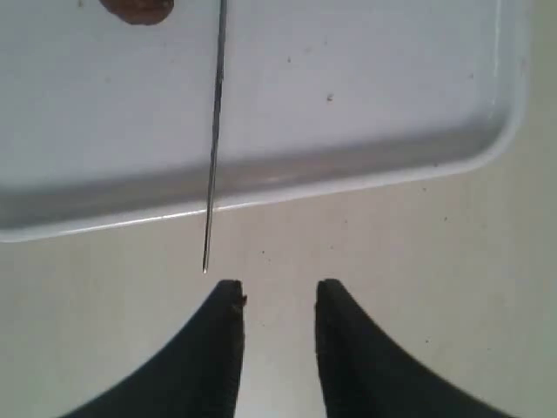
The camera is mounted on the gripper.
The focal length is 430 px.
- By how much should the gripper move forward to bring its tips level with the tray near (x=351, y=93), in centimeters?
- Approximately 9.1 centimeters
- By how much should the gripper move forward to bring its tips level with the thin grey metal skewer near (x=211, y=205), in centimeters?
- Approximately 8.2 centimeters
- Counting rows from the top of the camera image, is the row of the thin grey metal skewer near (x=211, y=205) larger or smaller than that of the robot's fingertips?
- Smaller
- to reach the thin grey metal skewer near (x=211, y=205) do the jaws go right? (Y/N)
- N
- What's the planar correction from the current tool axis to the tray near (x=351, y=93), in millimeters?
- 32 millimeters to the right; 48 millimeters up
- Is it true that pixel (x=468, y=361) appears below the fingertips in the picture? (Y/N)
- Y
